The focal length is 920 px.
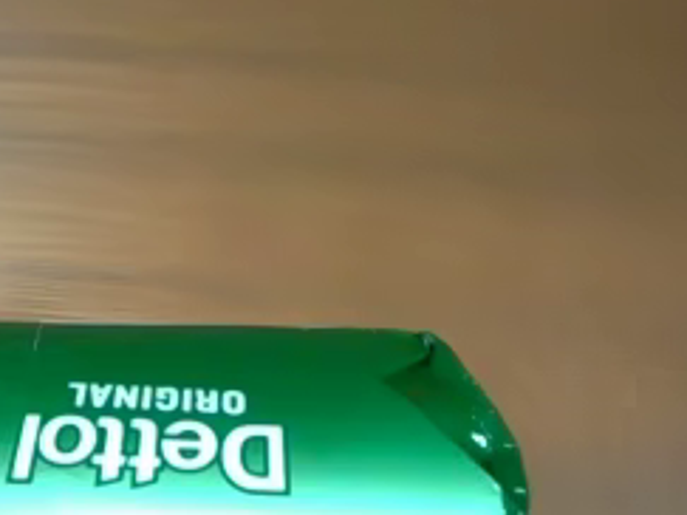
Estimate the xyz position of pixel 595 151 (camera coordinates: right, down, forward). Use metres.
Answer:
(0.101, -0.044, 0.402)

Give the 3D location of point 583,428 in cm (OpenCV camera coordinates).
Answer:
(8.8, 6.4, 37.0)

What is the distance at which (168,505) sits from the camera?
0.065m

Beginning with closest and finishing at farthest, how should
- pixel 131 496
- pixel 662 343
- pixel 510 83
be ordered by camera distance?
pixel 131 496 → pixel 662 343 → pixel 510 83

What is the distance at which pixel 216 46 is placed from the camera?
403mm

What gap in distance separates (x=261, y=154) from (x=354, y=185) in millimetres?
41

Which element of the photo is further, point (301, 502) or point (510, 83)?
point (510, 83)

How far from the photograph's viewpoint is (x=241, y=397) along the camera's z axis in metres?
0.073

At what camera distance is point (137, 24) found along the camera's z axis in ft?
1.325

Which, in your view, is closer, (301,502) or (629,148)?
(301,502)

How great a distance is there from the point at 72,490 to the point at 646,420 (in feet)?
1.104

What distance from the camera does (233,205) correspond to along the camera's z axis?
0.384 m

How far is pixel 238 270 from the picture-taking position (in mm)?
376

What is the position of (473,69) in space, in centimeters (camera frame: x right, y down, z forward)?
(5.4, -8.1, 40.9)

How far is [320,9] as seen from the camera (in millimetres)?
412

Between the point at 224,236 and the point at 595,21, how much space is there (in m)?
0.186

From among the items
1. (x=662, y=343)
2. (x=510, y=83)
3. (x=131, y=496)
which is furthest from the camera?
(x=510, y=83)

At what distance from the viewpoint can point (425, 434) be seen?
2.85 inches

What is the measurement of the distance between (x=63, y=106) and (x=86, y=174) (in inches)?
1.36

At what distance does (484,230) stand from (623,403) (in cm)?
8.3

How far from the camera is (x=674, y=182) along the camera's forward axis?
1.313 feet

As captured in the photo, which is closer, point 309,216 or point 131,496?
point 131,496

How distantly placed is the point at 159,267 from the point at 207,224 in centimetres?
2.7
